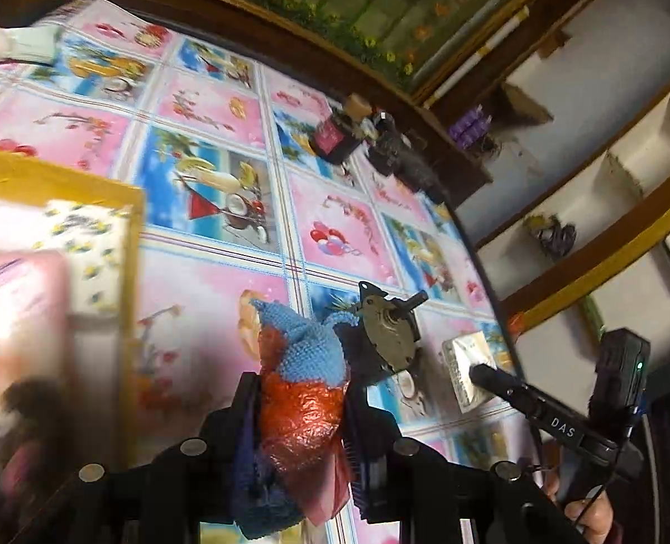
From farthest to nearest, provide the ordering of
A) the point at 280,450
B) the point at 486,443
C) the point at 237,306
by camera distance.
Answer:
the point at 486,443 > the point at 237,306 > the point at 280,450

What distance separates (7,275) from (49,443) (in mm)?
72

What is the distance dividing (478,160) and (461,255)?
129.5cm

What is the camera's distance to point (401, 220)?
489mm

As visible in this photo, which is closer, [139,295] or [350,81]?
[139,295]

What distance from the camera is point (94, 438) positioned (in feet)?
0.40

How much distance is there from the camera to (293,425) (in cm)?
9.1

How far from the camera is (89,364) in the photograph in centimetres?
13.8

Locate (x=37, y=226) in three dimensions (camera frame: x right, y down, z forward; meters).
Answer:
(-0.160, -0.028, 0.134)

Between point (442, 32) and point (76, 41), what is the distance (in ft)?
4.74

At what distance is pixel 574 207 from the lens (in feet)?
4.05

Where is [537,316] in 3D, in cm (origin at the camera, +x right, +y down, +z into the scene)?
(87.2, 17.1, 128.0)

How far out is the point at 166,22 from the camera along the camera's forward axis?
1.363 feet

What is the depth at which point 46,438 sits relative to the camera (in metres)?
0.09

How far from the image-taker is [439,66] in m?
1.29

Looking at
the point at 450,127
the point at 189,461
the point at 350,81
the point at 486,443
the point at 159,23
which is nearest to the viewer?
the point at 189,461

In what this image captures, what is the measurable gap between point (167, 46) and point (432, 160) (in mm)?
1352

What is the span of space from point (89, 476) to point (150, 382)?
0.390 feet

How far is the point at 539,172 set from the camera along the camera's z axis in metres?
1.48

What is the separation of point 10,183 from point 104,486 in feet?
0.62

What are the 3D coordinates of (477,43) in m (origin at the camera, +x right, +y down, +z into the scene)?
(0.645, -0.994, 1.162)

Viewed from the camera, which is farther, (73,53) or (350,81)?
(350,81)

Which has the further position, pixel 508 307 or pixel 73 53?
pixel 508 307
